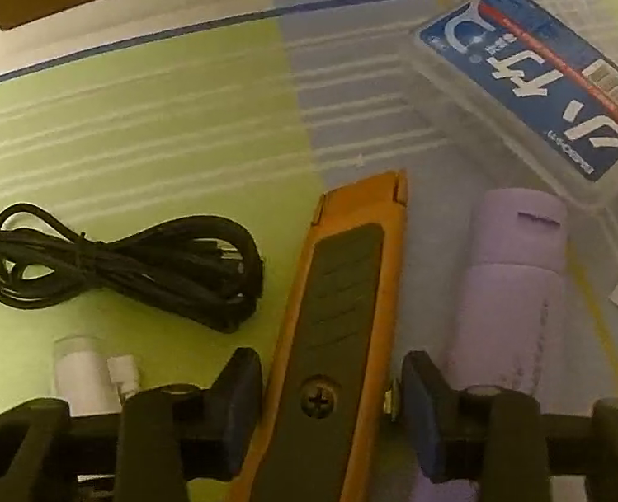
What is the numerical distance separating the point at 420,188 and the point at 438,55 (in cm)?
4.3

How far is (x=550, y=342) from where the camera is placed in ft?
0.49

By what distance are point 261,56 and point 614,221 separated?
141mm

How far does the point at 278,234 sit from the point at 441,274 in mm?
52

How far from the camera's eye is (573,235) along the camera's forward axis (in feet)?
0.61

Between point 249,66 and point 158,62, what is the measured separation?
3.6cm

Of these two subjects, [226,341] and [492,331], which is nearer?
[492,331]

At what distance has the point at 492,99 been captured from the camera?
175 mm

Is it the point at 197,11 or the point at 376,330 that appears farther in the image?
the point at 197,11

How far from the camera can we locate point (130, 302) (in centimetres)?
18.3

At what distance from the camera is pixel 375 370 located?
151 millimetres

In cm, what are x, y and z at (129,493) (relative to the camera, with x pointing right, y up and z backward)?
(-2.3, -3.1, -7.2)

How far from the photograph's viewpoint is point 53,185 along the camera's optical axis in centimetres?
20.2

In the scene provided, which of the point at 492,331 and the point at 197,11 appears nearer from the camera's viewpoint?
the point at 492,331

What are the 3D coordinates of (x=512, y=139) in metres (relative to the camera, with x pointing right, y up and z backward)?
(0.061, 0.033, -0.175)

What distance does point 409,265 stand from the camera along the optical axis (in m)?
0.19

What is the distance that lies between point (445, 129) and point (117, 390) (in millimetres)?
133

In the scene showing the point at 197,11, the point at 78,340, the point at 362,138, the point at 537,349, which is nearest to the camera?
the point at 537,349

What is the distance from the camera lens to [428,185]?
0.647ft

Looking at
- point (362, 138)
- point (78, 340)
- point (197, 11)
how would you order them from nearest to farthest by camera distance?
point (78, 340) → point (362, 138) → point (197, 11)

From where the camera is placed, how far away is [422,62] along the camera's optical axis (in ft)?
0.62

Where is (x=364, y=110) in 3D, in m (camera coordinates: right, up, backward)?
(0.019, 0.049, -0.211)

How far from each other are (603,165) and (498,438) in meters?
0.11
